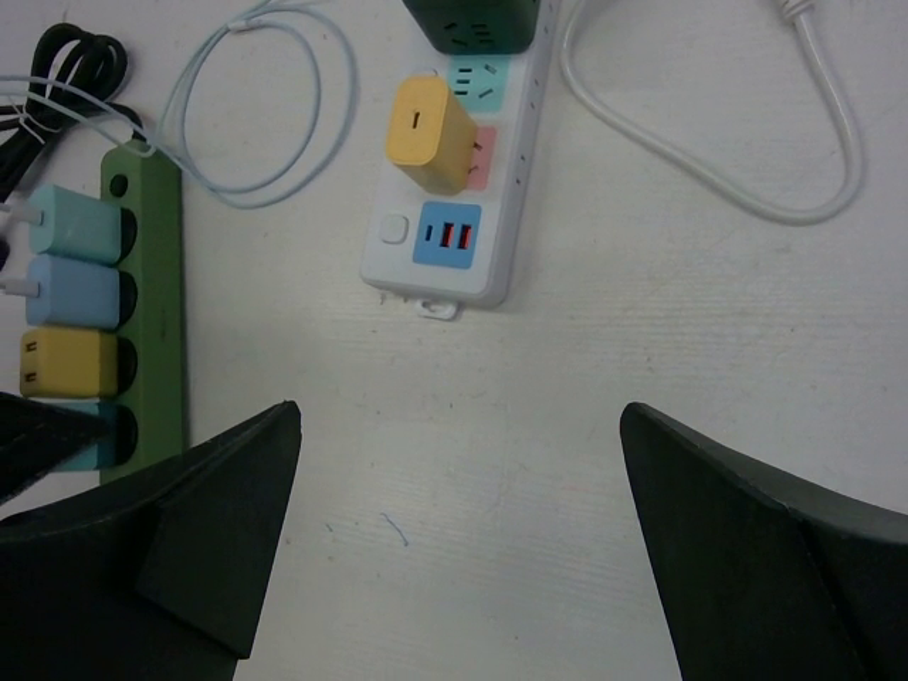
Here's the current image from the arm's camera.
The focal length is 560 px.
[request] What's the lateral misalignment of the green power strip @ (144, 185) relative to the jaws in centimetres? Answer in JSON. Count right as positive.
[reply] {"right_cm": -21.2}
[request] What's the lateral misalignment of the yellow plug @ (433, 131) relative to the jaws in centimetres? Answer in JSON. Positive means right.
[reply] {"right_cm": -1.3}
[request] What's the lateral misalignment of the yellow adapter @ (67, 362) relative to the jaws in centimetres? Answer in JSON. Use signs: + is right.
[reply] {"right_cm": -22.7}
[request] What's the lateral misalignment of the white power strip @ (451, 275) relative to the jaws in centimetres? Answer in JSON. Use signs: + is right.
[reply] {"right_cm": -0.6}
